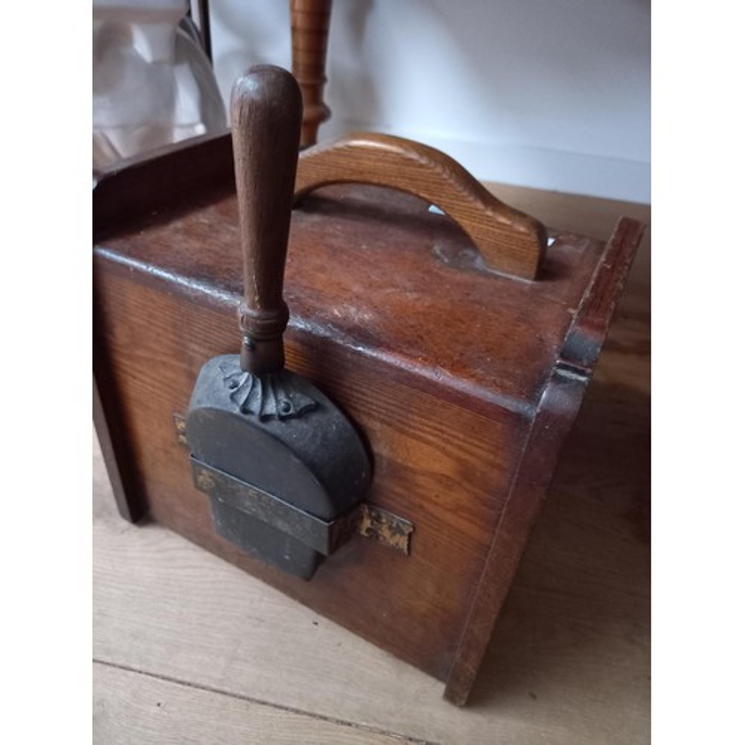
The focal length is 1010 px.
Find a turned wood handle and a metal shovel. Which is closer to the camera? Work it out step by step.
Turned wood handle: at (264, 206), depth ≈ 53.5 cm
Metal shovel: at (254, 397), depth ≈ 59.9 cm
Comparison: 53.5 < 59.9
Closer: turned wood handle
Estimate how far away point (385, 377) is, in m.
0.590
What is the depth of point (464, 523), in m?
0.616
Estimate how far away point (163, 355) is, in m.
0.681
